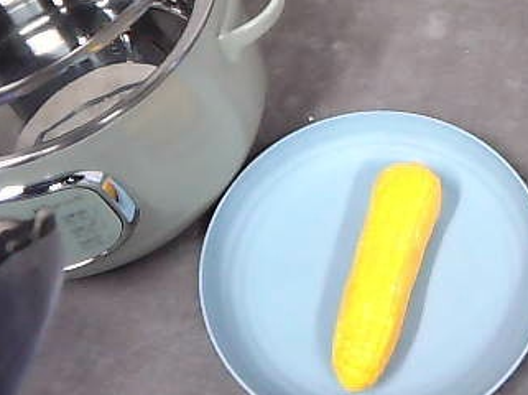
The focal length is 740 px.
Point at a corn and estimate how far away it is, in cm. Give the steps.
Pixel: (407, 190)
Edge pixels: (345, 389), (417, 165)
Apparent size = √((417 − 345)² + (389 − 165)²) = 235 px
True size ≈ 13.0 cm
Distance = focal length × true size / apparent size = 740 × 13.0 / 235 = 40.9 cm
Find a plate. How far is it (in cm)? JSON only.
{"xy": [287, 223], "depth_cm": 46.6}
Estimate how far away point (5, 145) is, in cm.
50.7
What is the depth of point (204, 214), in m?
0.483
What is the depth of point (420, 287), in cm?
42.6
